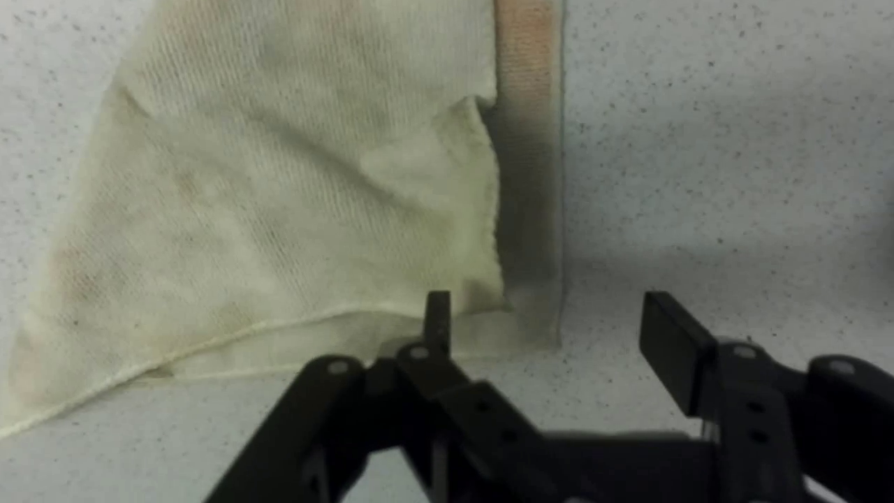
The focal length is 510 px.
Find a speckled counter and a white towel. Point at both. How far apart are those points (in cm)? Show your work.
Speckled counter: at (734, 139), depth ≈ 21.1 cm
White towel: at (279, 209), depth ≈ 21.1 cm
Gap across the image ≈ 18.9 cm
Depth gap = 21.1 - 21.1 = 0.0 cm
Straight-line distance = sqrt(gap across the image^2 + depth gap^2) = sqrt(18.9^2 + 0.0^2) = 18.9 cm
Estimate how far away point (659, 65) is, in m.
0.20
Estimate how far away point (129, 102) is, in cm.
19.1
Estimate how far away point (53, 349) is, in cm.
23.1
